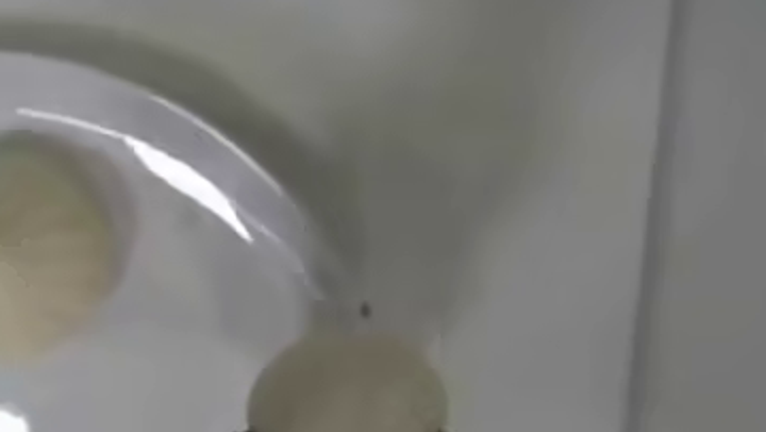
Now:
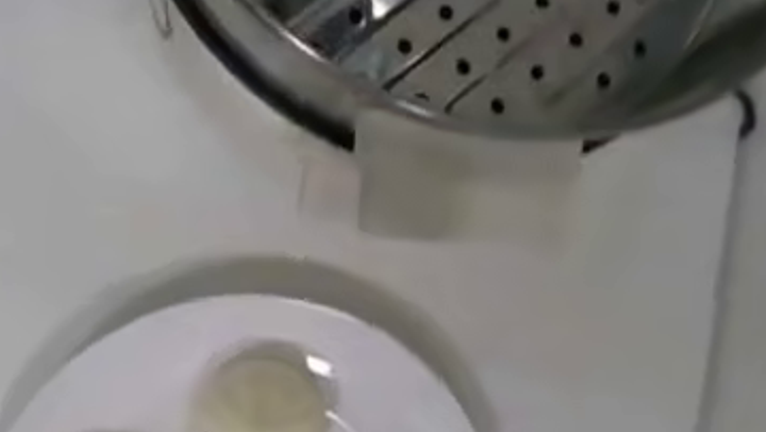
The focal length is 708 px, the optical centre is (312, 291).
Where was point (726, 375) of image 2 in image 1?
[671, 197]
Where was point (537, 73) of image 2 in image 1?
out of view
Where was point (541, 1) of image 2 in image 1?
out of view
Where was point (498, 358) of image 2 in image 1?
[368, 171]
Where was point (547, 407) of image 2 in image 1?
[437, 238]
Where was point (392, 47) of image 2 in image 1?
out of view
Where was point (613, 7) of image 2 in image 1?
out of view
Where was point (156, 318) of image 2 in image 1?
out of view
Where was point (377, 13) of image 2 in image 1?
out of view
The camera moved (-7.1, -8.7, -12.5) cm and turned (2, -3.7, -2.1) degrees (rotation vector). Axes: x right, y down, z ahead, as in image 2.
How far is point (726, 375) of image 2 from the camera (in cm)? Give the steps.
Same point in image 1: (671, 197)
Lens distortion: small
Without the rotation = (671, 197) rotated by (-2, 3.7, 2.1) degrees = (732, 234)
Parallax in y = 234 - 375 = -141 px
Pixels from centre = 234 - 291 = -57 px
Depth = (focal length × move down - pixels from centre × move ahead) / parallax = (708 × (-8.7) - (-57) × (-12.5)) / (-141) = (-6159.6 - 712.5) / (-141) = -6872.1 / (-141) = 48.7 cm
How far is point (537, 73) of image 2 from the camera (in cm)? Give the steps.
Same point in image 1: out of view, so can't triangulate
Depth ≈ 31.7 cm
